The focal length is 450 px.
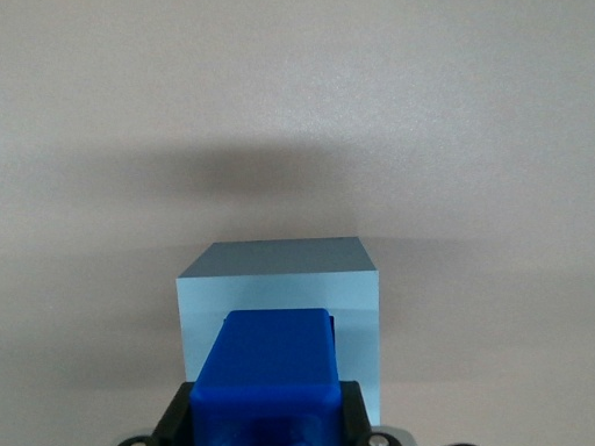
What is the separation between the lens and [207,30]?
0.26m

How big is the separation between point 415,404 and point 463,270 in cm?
9.5

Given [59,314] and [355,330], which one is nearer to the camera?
[355,330]

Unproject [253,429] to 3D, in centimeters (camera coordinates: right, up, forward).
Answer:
(-1.3, -6.1, 13.0)

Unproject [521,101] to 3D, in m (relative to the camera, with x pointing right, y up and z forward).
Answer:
(0.132, 0.072, 0.264)

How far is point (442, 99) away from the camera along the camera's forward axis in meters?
0.27

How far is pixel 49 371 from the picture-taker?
11.54 inches

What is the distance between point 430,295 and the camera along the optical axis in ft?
0.92

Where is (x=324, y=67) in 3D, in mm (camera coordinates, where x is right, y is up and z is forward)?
(16, 90, 264)

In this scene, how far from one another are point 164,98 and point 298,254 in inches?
4.90

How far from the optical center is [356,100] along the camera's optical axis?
0.27 m

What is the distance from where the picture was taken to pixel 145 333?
288mm

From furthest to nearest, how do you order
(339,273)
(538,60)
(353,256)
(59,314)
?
(59,314), (538,60), (353,256), (339,273)

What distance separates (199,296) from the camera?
20.2 centimetres

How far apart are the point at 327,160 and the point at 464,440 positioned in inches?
8.20

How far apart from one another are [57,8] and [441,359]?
0.32 metres

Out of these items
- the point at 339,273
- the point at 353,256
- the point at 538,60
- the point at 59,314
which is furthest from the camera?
the point at 59,314

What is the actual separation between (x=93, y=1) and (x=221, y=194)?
13.2 cm

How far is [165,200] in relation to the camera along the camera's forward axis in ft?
0.91

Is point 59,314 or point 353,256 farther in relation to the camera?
point 59,314

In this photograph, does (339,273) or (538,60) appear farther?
(538,60)

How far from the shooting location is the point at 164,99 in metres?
0.27

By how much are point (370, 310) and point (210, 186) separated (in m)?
0.13
